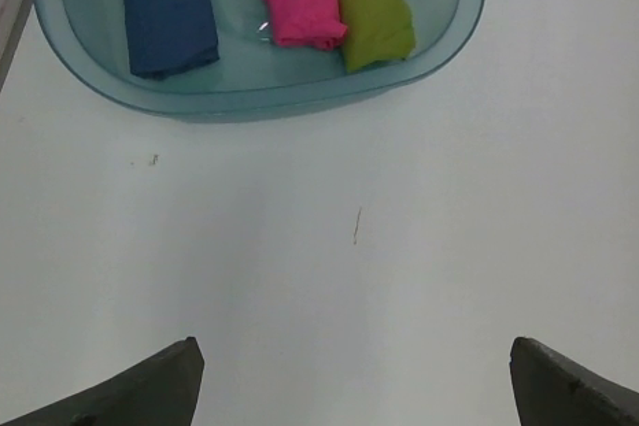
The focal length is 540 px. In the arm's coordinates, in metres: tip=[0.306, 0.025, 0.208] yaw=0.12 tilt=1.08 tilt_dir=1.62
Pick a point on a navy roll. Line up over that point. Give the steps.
Navy roll: at (167, 3)
Spot straight below the gripper: (318, 374)
Gap right in the image ≈ -0.100 m
Gap up in the image ≈ 0.233 m
Image right, in the arm's axes = (cos(yaw), sin(yaw)) = (cos(0.12), sin(0.12)) = (0.993, 0.120)
Image up, in the arm's axes = (-sin(yaw), cos(yaw)) = (-0.120, 0.993)
Move = gap right × image right + gap up × image up = -0.100 × (0.993, 0.120) + 0.233 × (-0.120, 0.993) = (-0.127, 0.219) m
Goal = tip + move = (0.306, 0.025) + (-0.127, 0.219) = (0.179, 0.244) m
Length of the move = √((-0.127)² + 0.219²) = 0.253 m
Lined up to begin with (within 0.02 m)? 0.253 ≥ 0.02, so no
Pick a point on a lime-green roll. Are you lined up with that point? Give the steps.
Lime-green roll: at (375, 10)
Spot straight below the gripper: (318, 374)
Gap right in the image ≈ 0.033 m
Gap up in the image ≈ 0.236 m
Image right, in the arm's axes = (cos(yaw), sin(yaw)) = (cos(0.12), sin(0.12)) = (0.993, 0.120)
Image up, in the arm's axes = (-sin(yaw), cos(yaw)) = (-0.120, 0.993)
Move = gap right × image right + gap up × image up = 0.033 × (0.993, 0.120) + 0.236 × (-0.120, 0.993) = (0.004, 0.238) m
Goal = tip + move = (0.306, 0.025) + (0.004, 0.238) = (0.310, 0.263) m
Length of the move = √(0.004² + 0.238²) = 0.238 m
Lined up (within 0.02 m)? 0.238 ≥ 0.02, so no
